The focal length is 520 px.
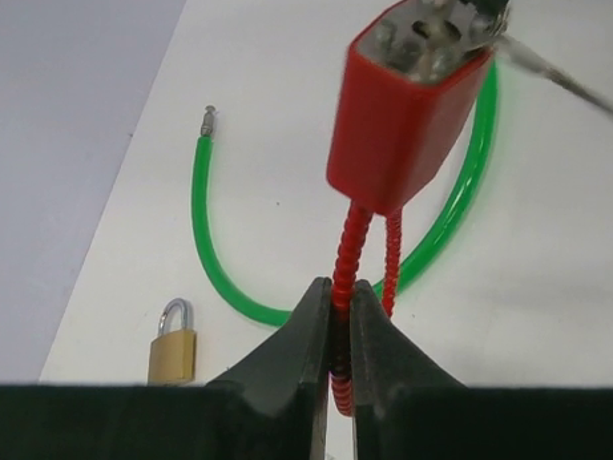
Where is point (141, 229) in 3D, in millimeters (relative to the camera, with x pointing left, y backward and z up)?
(169, -549, 1)

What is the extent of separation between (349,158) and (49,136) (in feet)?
1.853

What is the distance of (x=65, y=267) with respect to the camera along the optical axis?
0.612 metres

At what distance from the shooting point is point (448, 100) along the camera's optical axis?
9.2 cm

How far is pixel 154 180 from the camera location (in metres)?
0.564

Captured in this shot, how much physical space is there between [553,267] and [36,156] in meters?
0.540

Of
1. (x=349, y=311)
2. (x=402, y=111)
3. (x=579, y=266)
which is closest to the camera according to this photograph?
(x=402, y=111)

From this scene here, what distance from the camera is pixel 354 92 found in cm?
9.7

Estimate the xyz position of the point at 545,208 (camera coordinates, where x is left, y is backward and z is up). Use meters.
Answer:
(-0.120, -0.250, 0.011)

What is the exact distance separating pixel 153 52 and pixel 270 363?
25.15 inches

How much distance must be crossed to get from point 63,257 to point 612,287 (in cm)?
56.7

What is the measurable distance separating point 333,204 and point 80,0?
42.3 centimetres

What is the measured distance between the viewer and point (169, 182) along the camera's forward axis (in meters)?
0.538

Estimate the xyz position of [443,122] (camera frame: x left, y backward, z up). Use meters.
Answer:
(-0.027, -0.098, 0.021)

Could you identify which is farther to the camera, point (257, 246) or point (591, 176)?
point (257, 246)

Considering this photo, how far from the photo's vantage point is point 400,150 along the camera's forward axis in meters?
0.099

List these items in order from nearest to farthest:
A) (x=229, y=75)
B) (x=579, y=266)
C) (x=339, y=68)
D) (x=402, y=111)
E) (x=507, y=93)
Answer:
(x=402, y=111) → (x=579, y=266) → (x=507, y=93) → (x=339, y=68) → (x=229, y=75)

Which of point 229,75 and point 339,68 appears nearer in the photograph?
point 339,68

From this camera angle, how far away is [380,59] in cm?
8.8

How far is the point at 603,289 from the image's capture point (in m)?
0.219

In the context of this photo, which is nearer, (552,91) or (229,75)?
(552,91)

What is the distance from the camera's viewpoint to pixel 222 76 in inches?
20.99

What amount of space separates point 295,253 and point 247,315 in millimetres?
56
